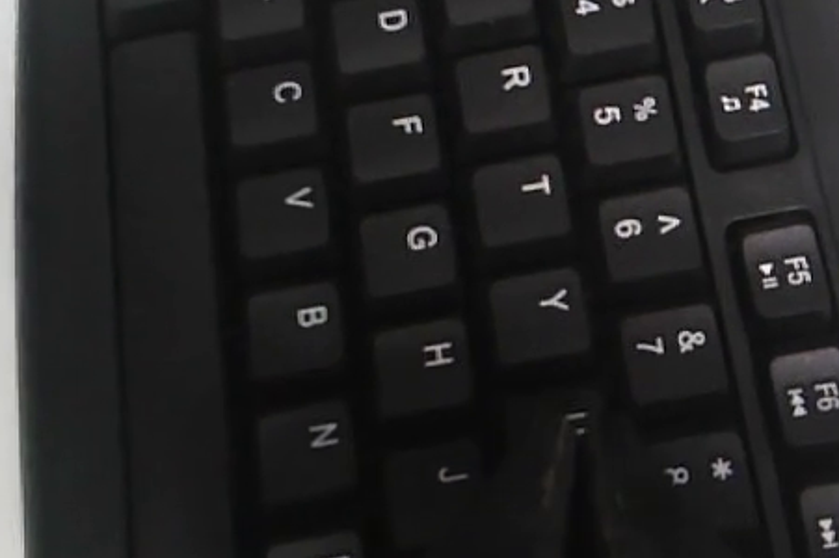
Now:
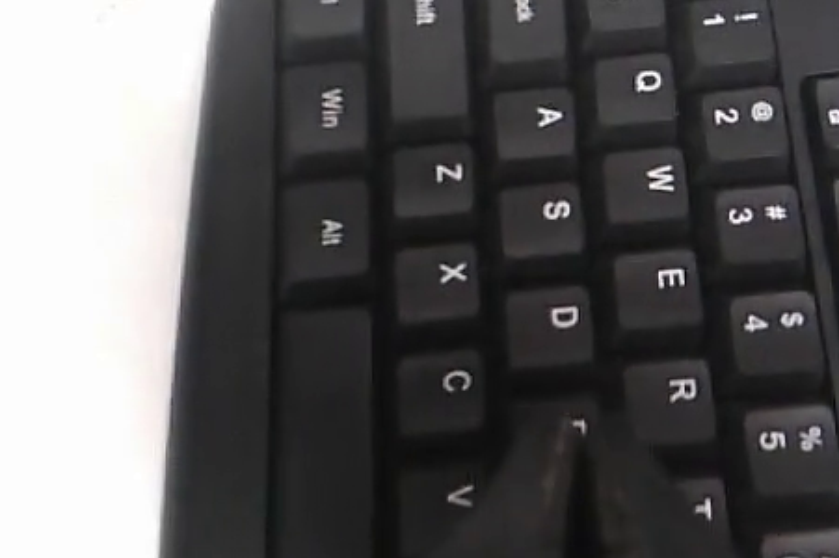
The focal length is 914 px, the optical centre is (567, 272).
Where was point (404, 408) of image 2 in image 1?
[235, 123]
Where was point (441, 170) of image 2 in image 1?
out of view
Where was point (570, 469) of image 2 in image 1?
on the gripper
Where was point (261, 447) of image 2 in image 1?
[97, 179]
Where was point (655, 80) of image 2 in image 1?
out of view
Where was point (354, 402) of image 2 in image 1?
[185, 124]
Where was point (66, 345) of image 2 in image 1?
out of view
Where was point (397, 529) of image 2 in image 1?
[236, 239]
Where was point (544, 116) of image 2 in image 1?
out of view
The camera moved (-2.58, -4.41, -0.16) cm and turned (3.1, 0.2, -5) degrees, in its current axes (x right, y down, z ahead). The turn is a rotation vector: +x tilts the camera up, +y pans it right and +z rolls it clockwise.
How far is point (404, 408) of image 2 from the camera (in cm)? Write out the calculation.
Same point in image 1: (235, 123)
Lens distortion: small
With the camera's turn undone = (235, 123) rotated by (-3.1, -0.2, 5) degrees = (246, 145)
Parallax in y = 145 - 408 = -263 px
Pixels from centre = 145 - 272 = -127 px
Depth = (focal length * move down - pixels from centre * move ahead) / parallax = (914 * (-4.41) - (-127) * (-0.16)) / (-263) = (-4030.74 - 20.32) / (-263) = -4051.06 / (-263) = 15.4 cm
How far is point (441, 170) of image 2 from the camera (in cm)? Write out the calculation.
Same point in image 1: out of view, so can't triangulate
Depth by eye ≈ 16.8 cm
